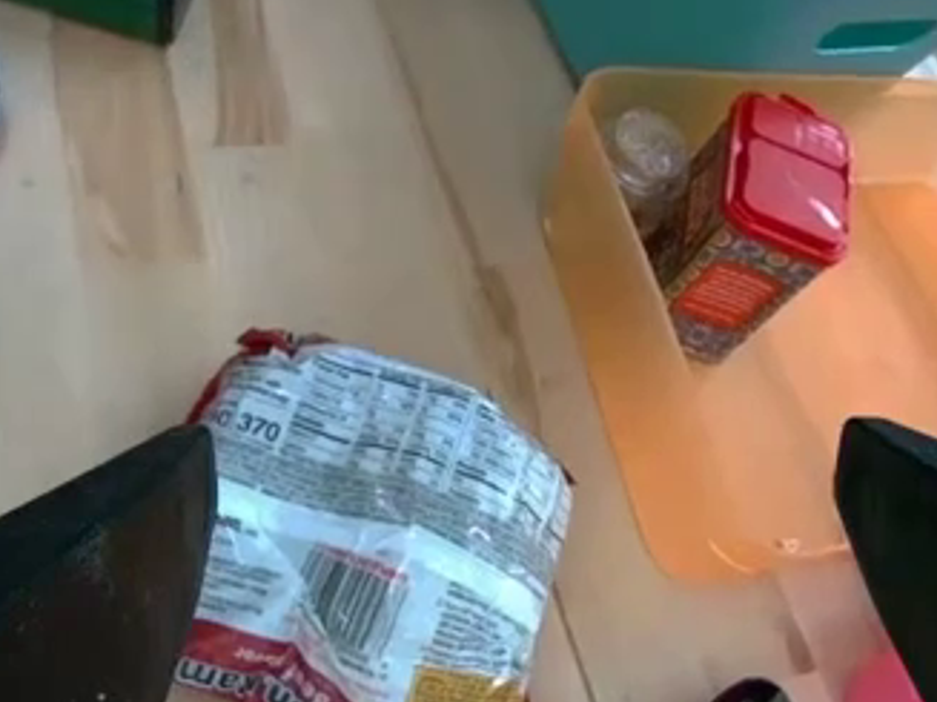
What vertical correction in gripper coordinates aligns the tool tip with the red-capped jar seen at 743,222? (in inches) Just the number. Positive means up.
-1.0
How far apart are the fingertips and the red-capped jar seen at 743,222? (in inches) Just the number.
8.8
